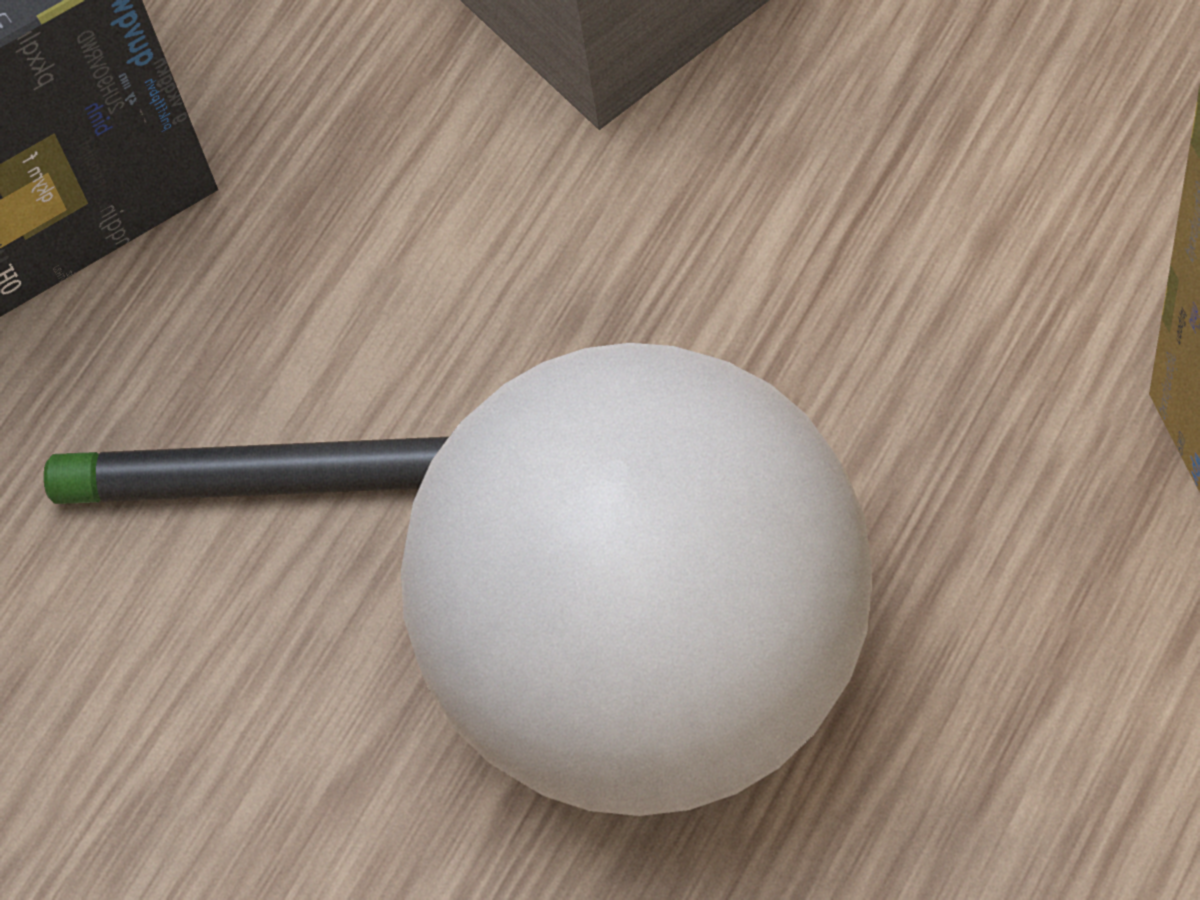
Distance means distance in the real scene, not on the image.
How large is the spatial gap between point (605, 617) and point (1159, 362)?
0.394 ft

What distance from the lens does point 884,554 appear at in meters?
0.46

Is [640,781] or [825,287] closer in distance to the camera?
[640,781]

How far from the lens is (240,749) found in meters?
0.46

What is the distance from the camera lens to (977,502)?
463 mm

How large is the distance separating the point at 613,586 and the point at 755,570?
0.02 m

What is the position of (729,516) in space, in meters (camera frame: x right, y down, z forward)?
(0.018, 0.009, 0.391)

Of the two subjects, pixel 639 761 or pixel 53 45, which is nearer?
pixel 639 761

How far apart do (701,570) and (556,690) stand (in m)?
0.03

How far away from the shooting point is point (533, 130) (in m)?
0.51

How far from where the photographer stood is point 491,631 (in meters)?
0.40

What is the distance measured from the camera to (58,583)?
1.552ft

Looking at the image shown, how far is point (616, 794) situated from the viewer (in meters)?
0.41

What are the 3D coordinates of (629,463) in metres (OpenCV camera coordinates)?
(0.004, 0.002, 0.392)

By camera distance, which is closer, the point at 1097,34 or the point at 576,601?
the point at 576,601

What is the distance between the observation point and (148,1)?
52.9 cm

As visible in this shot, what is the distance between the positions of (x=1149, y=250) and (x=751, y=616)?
0.13 meters
